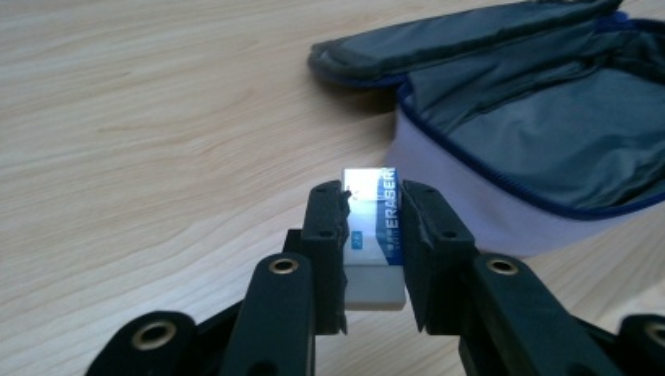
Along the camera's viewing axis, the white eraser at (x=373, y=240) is 10 cm out.
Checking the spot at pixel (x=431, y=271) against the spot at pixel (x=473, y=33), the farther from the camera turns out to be the spot at pixel (x=473, y=33).
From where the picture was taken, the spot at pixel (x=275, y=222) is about 18 cm away.
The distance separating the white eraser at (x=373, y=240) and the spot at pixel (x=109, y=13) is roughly 35 cm.
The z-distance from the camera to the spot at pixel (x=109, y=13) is 32 cm.
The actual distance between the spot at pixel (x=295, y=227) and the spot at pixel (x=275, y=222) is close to 1 cm.
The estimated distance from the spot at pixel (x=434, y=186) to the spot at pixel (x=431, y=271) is 9 cm.
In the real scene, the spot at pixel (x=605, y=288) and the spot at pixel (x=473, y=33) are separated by 15 cm, point to point.
